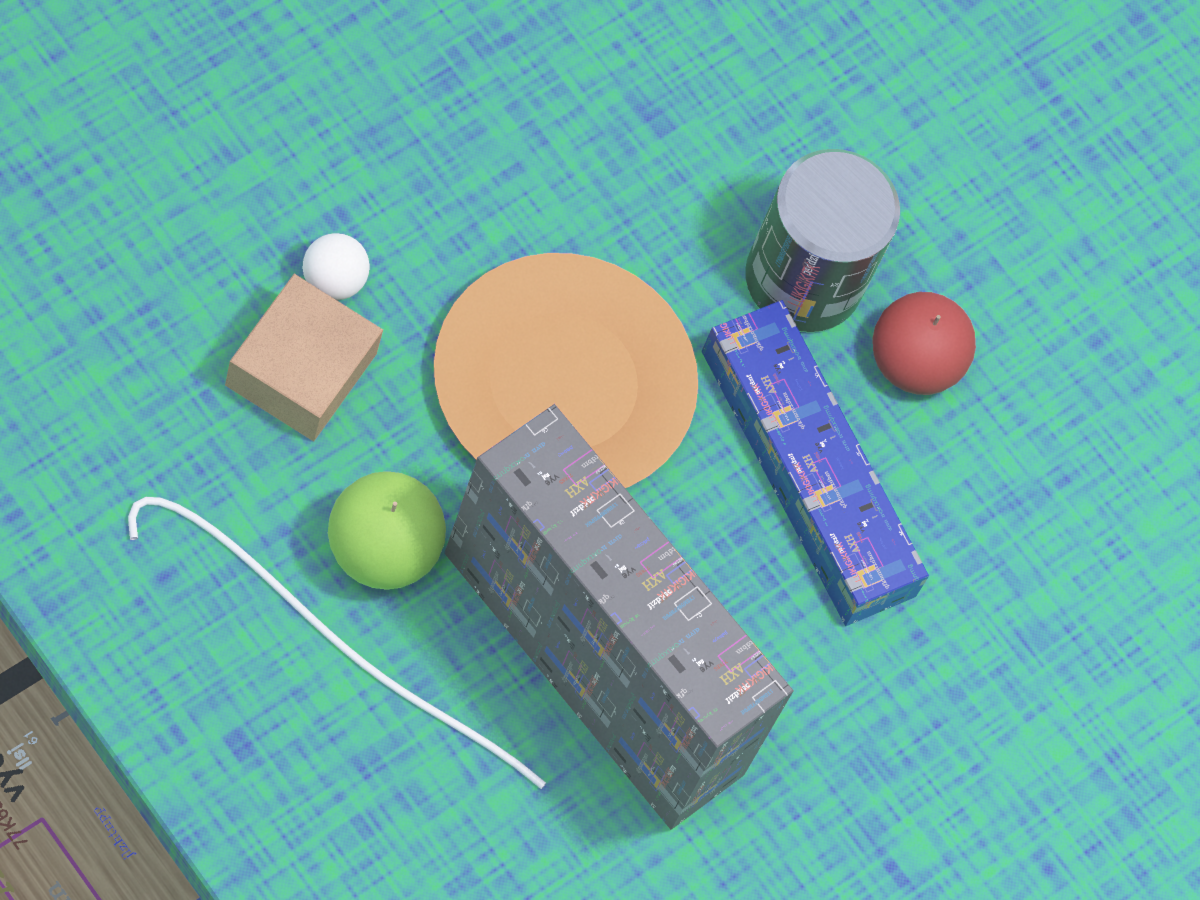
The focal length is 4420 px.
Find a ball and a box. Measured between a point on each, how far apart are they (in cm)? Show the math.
Ball: at (336, 265), depth ≈ 262.0 cm
Box: at (303, 357), depth ≈ 259.5 cm
Difference across the image ≈ 5.8 cm
Depth difference = 262.0 - 259.5 = 2.5 cm
Straight-line distance = sqrt(difference across the image^2 + depth difference^2) = sqrt(5.8^2 + 2.5^2) = 6.3 cm
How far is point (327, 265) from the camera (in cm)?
262.0
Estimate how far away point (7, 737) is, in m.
3.396
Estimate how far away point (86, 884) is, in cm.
336.1
